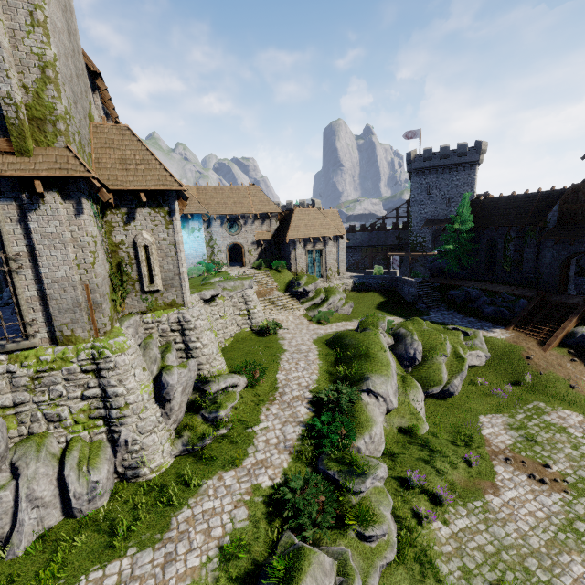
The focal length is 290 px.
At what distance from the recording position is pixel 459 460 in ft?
43.0

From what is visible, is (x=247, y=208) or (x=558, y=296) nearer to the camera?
(x=558, y=296)

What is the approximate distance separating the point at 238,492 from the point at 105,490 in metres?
4.39

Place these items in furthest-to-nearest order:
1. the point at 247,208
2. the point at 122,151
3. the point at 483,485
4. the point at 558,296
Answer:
1. the point at 247,208
2. the point at 558,296
3. the point at 122,151
4. the point at 483,485

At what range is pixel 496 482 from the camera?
1223cm

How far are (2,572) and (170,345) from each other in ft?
26.3

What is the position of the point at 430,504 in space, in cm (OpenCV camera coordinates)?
(528, 812, 1122)

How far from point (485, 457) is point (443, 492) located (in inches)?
141

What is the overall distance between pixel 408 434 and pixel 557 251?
22.5 m

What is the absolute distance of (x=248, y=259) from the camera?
3391 cm

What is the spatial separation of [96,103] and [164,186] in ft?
23.4

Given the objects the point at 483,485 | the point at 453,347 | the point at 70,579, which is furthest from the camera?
the point at 453,347

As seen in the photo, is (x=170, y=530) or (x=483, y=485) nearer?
(x=170, y=530)

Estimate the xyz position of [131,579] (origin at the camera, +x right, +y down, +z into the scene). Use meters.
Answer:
(-4.27, 7.59, 7.75)

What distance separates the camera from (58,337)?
405 inches

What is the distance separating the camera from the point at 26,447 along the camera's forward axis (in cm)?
948

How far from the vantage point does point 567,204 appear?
24.0m

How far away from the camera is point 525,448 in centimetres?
1392

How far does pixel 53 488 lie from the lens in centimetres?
937

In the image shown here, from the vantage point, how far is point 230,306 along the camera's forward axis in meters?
21.9

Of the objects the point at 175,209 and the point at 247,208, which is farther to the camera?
the point at 247,208

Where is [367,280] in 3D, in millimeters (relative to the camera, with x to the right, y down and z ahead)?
(9531, -1560, 36969)

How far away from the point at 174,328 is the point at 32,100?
9.65 meters
